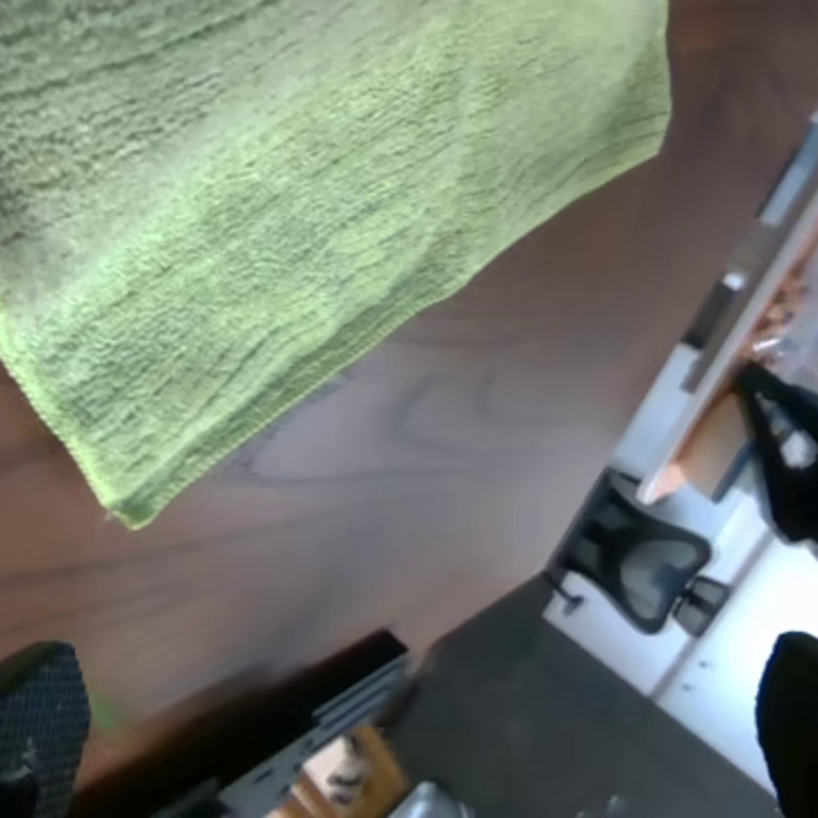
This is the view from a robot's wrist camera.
Left or right of the claw is the cloth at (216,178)? Left
what's the forward distance to the cloth from the fingertips along the tool axis
Round it. Don't use digits. Twelve centimetres
